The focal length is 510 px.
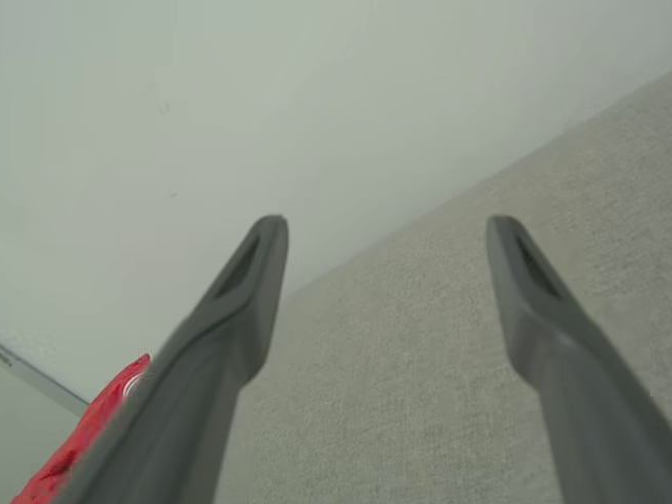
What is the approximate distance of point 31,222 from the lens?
87.0 cm

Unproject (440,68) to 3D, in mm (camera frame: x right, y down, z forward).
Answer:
(124, -219, 576)

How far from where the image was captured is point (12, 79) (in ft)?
2.332

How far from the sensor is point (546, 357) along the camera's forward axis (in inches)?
3.03

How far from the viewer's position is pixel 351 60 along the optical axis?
59.2 centimetres

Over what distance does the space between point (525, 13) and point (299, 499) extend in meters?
0.512

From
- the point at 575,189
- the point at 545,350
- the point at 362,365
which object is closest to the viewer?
the point at 545,350

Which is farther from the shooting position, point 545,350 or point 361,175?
point 361,175

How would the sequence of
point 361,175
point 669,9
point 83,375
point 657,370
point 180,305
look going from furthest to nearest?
1. point 83,375
2. point 180,305
3. point 361,175
4. point 669,9
5. point 657,370

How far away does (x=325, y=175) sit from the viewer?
69.9 cm

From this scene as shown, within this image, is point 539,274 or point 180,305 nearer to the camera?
point 539,274

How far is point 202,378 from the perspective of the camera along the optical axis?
78 millimetres

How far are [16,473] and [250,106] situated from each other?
2.841 ft

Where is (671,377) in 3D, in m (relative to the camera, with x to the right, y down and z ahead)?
(0.141, 0.053, 0.203)

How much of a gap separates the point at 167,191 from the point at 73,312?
0.381 metres

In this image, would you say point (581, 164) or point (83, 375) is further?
point (83, 375)

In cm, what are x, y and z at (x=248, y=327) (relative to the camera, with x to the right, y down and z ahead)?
(-1.4, 1.2, 8.6)

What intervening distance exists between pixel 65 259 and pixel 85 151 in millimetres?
239

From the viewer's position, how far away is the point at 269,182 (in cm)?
72.5

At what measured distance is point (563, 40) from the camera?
20.73 inches

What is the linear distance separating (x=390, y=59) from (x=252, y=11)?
0.173 metres

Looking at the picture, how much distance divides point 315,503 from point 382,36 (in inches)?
18.86

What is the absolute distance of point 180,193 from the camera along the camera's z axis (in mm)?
772
